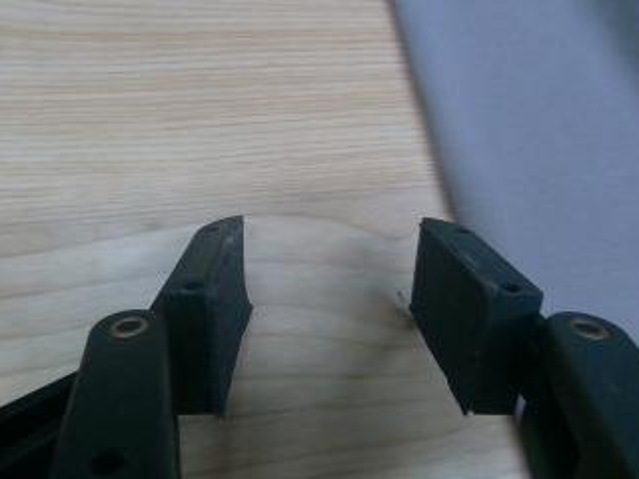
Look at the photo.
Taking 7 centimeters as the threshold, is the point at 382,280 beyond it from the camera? yes
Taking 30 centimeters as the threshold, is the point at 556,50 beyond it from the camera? no
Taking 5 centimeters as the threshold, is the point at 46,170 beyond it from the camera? yes
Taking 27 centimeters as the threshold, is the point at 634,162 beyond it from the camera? no
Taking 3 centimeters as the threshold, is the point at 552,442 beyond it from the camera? yes
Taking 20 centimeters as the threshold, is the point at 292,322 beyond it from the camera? no
